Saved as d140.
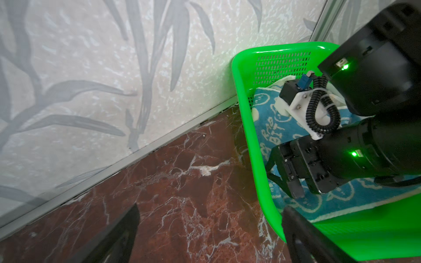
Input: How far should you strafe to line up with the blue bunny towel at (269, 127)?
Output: Roughly 13.8 centimetres to the right for the blue bunny towel at (269, 127).
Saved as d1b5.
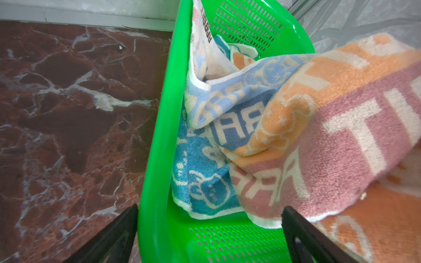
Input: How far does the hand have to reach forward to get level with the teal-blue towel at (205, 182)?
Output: The teal-blue towel at (205, 182) is 6.2 centimetres ahead.
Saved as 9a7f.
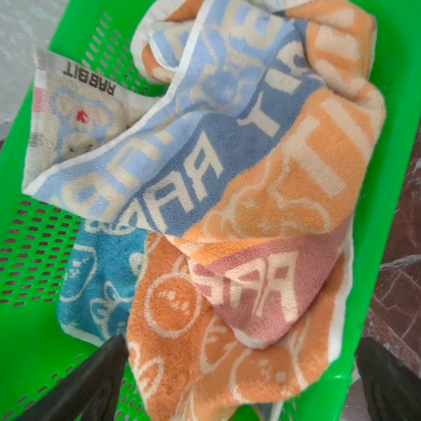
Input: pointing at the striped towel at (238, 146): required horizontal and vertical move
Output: 0.2 centimetres to the right and 5.2 centimetres up.
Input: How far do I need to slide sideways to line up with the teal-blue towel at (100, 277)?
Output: Roughly 13.7 centimetres to the left for the teal-blue towel at (100, 277).
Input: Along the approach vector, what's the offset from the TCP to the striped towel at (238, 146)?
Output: 10.4 centimetres or so.
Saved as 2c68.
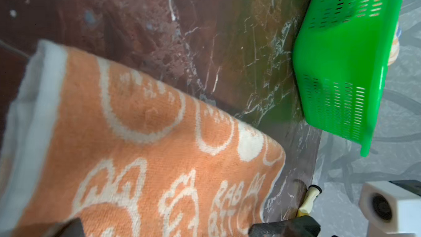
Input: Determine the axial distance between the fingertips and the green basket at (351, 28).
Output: About 17.8 centimetres along the axis.
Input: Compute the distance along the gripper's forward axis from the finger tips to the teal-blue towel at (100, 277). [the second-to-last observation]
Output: I'd say 12.7 centimetres.
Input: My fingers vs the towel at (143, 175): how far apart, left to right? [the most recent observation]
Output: It comes to 2.0 centimetres to the left.
